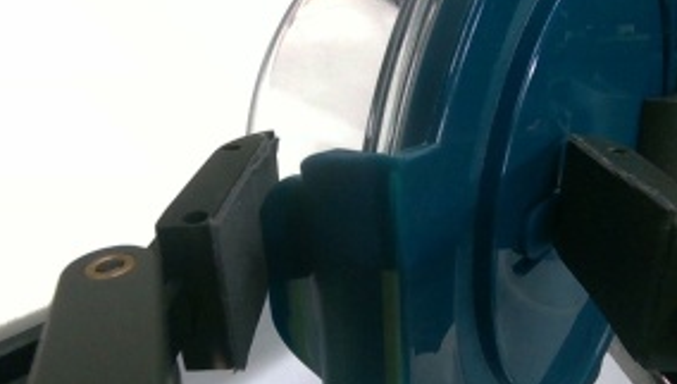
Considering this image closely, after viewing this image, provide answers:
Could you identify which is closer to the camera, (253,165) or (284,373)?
(253,165)

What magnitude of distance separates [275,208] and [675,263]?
65mm

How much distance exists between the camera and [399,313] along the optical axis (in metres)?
0.081

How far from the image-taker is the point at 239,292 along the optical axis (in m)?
0.082

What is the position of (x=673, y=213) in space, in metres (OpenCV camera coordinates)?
(0.048, 0.003, 0.070)

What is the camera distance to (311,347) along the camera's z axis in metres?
0.104

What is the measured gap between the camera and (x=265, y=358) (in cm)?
38.7

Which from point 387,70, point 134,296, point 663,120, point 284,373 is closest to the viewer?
point 134,296

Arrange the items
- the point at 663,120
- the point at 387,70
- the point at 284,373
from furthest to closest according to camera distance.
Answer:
1. the point at 284,373
2. the point at 663,120
3. the point at 387,70

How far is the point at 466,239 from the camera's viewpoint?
0.294ft

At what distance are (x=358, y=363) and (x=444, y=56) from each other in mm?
52

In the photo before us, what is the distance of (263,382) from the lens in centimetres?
37.8

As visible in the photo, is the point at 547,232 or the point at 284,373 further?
the point at 284,373

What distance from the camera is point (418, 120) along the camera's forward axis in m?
0.083

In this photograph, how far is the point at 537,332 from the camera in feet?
0.398

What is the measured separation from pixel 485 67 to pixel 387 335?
4.7 cm

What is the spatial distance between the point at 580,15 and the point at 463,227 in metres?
0.053

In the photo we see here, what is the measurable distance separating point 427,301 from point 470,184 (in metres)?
0.021

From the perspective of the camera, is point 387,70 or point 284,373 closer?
point 387,70

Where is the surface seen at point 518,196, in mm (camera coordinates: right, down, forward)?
(34, 1, 96)

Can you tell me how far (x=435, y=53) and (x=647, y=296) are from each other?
1.96 inches

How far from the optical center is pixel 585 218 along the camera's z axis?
9.4cm

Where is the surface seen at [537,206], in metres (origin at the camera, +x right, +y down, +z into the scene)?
(0.041, 0.003, 0.102)
